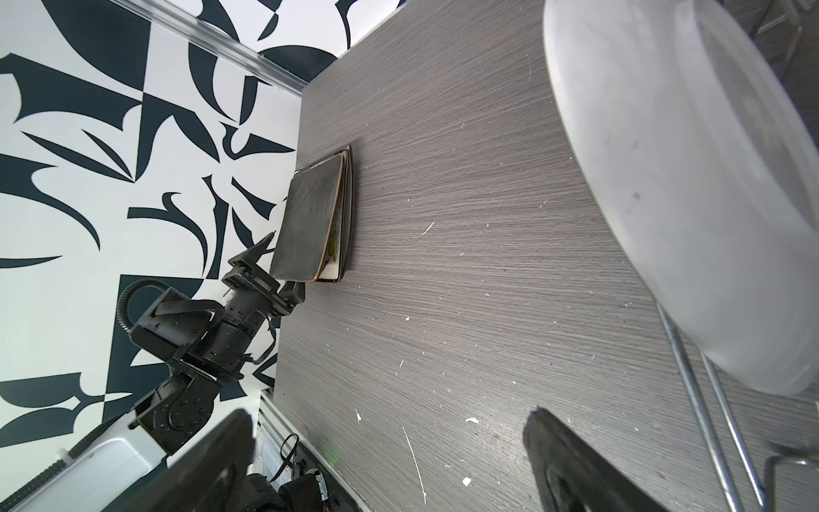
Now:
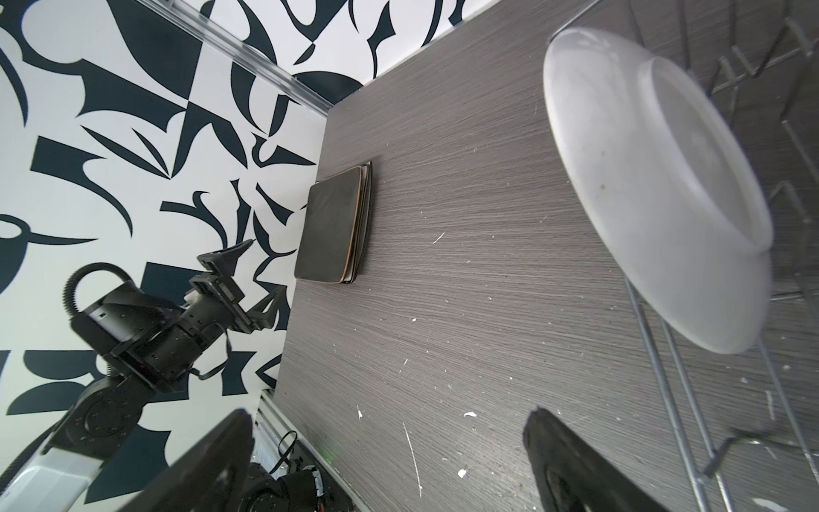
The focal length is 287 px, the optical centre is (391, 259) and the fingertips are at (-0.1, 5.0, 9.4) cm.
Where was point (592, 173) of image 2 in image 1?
[618, 175]
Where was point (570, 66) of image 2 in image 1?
[575, 16]
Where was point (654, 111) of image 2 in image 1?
[700, 65]
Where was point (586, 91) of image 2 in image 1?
[597, 46]
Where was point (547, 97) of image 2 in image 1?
[550, 60]
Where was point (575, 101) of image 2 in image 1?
[583, 61]
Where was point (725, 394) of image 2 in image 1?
[764, 405]
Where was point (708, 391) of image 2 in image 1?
[743, 401]
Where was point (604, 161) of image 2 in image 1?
[635, 156]
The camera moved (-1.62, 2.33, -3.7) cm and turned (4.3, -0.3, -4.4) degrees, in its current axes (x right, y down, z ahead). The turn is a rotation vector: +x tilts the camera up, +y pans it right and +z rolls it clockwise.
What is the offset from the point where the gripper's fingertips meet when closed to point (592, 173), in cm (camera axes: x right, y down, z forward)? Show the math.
Match in image 1: (618, 175)
Lens distortion: small
With the camera's turn undone = (618, 175) rotated by (-4.3, 0.3, 4.4) degrees = (622, 215)
Shift in y = 215 - 173 = 42 px
Pixels from centre = 215 - 259 = -44 px
Depth = (focal length · move down - pixels from centre · move ahead) / shift = (287 · 2.33 - (-44) · (-3.7)) / 42 = (668.71 - 162.8) / 42 = 505.91 / 42 = 12.0 cm
Right of the camera ≈ 8.4 cm
Down from the camera ≈ -3.4 cm
From the fingertips = (right, down, depth) - fingertips = (8.4, -3.4, 12.0) - (-0.1, 5.0, 9.4) = (8.5, -8.4, 2.6) cm
Between the fingers? no
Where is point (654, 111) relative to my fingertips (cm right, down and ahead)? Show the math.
Match in image 1: (700, 65)
Lens distortion: small
With the camera's turn undone = (700, 65) rotated by (-4.3, 0.3, 4.4) degrees = (703, 117)
Shift in x = 703 - 654 = 49 px
Pixels from centre = 703 - 391 = 312 px
Depth = (focal length · move right - pixels from centre · move ahead) / shift = (287 · (-1.62) - 312 · (-3.7)) / 49 = (-464.94 - (-1154.4)) / 49 = 689.46 / 49 = 14.1 cm
Right of the camera ≈ 13.0 cm
Down from the camera ≈ -6.8 cm
From the fingertips = (right, down, depth) - fingertips = (13.0, -6.8, 14.1) - (-0.1, 5.0, 9.4) = (13.1, -11.8, 4.7) cm
Between the fingers? no
